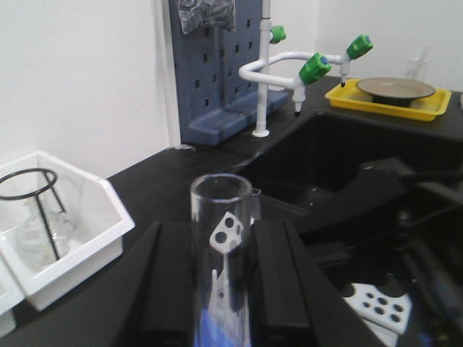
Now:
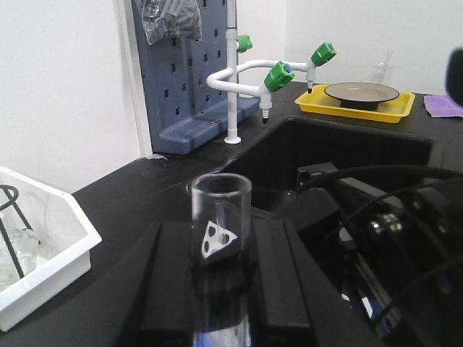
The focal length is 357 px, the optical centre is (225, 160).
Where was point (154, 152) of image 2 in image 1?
[183, 143]
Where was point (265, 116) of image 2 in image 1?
[298, 108]
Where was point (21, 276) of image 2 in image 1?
[57, 258]
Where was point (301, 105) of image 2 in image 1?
[331, 100]
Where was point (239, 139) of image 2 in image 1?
[267, 133]
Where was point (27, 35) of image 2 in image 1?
[67, 23]
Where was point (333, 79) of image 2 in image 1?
[366, 73]
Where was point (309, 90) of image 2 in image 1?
[343, 84]
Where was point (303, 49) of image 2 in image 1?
[335, 42]
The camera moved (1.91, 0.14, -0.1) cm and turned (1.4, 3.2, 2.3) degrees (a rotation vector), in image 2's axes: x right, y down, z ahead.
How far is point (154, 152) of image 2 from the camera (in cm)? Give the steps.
Same point in image 1: (183, 143)
Lens distortion: small
With the camera's turn undone = (183, 143) rotated by (-1.4, -3.2, -2.3) degrees = (162, 154)
Shift in x = 162 - 154 = 8 px, too small to triangulate
Depth by eye ≈ 88.6 cm
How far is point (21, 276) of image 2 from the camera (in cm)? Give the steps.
Same point in image 1: (57, 258)
Lens distortion: small
With the camera's turn undone = (57, 258) rotated by (-1.4, -3.2, -2.3) degrees = (35, 278)
Shift in x = 35 - 21 = 14 px
Pixels from centre = 35 - 225 = -190 px
Depth = (focal length · move right - pixels from centre · move ahead) / shift = (357 · 1.91 - (-190) · (-0.1)) / 14 = (681.87 - 19) / 14 = 662.87 / 14 = 47.3 cm
